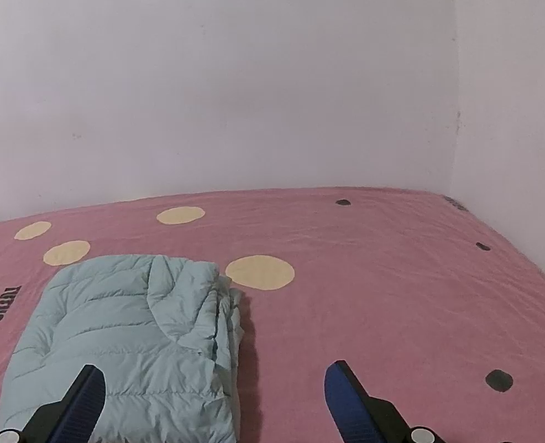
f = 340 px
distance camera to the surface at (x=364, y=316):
41.5 cm
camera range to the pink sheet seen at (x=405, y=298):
45.1 cm
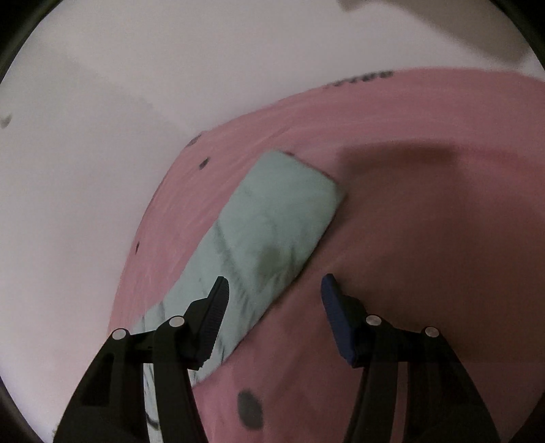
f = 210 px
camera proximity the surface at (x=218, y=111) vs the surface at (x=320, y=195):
the surface at (x=320, y=195)
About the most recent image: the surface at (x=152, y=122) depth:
58.8 cm
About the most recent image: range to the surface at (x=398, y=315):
9.2 cm
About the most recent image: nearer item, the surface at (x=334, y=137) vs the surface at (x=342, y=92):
the surface at (x=334, y=137)
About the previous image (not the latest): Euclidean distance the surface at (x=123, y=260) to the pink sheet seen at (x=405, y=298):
38.7 cm
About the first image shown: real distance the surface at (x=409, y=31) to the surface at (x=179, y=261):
95.0 cm
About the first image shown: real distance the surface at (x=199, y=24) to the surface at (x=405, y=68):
58.9 cm
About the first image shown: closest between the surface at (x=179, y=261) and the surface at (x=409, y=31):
the surface at (x=179, y=261)
